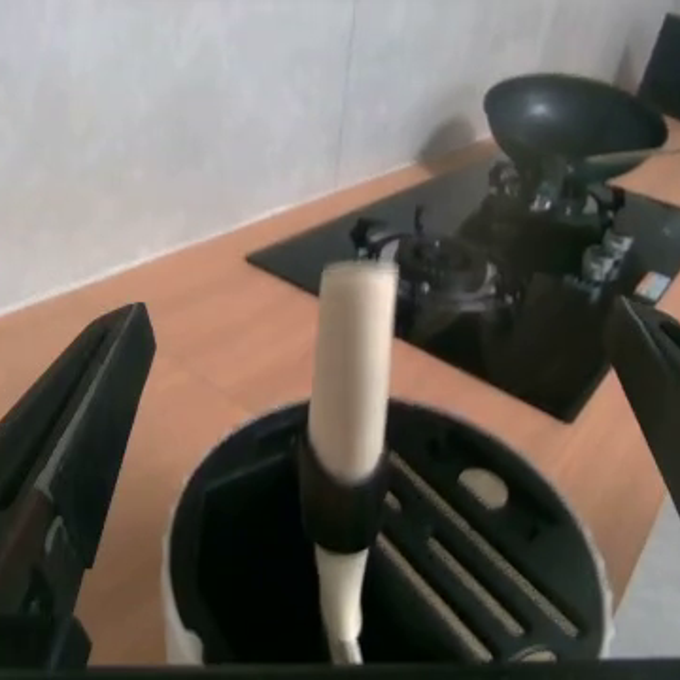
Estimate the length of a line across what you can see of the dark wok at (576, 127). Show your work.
Real size ≈ 27.1 cm
Opposite edges: (487, 114), (665, 140)
Apparent size = sqrt((665 - 487)^2 + (140 - 114)^2) = 180 px
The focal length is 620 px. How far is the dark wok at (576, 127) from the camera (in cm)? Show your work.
Distance = focal length * real size / apparent size = 620 * 27.1 / 180 = 93.3 cm
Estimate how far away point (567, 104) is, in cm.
97.4
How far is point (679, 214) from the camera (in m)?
0.97
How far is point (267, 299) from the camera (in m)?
0.69
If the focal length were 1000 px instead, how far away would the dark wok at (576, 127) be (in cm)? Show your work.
Distance = focal length * real size / apparent size = 1000 * 27.1 / 180 = 150.6 cm
